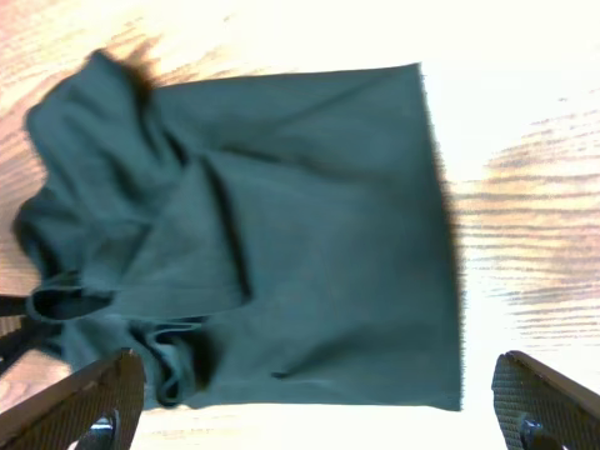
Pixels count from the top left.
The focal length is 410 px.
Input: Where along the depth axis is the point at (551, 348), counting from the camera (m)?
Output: Depth: 0.228 metres.
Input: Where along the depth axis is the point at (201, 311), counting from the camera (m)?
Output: Depth: 0.289 metres.
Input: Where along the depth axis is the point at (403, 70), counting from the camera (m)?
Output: Depth: 0.221 metres.
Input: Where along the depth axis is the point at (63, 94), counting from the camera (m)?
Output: Depth: 0.287 metres.
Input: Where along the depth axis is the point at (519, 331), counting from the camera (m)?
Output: Depth: 0.233 metres.
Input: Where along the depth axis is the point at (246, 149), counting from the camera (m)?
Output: Depth: 0.270 metres.
